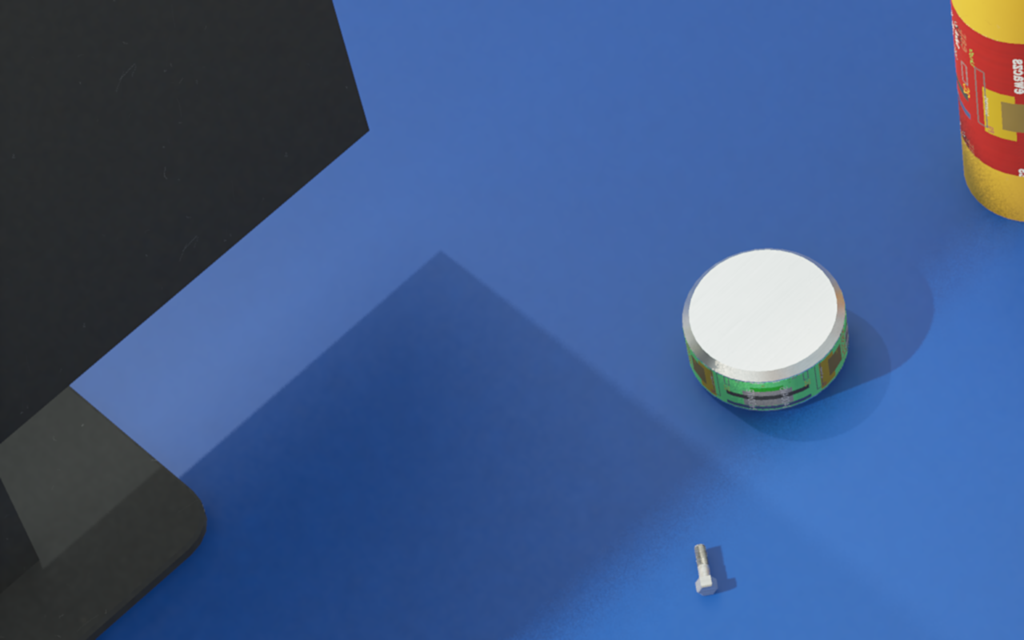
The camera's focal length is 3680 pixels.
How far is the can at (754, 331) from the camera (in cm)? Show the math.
Actual size ~ 8.4 cm
Edges: (686, 344), (845, 314)
Size in the image = sqrt((845 - 686)**2 + (344 - 314)**2) = 162 px
Distance = focal length * actual size / size in the image = 3680 * 8.4 / 162 = 190.8 cm
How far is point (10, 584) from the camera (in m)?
1.911
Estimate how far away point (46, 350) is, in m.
1.869
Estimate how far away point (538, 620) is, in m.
1.864
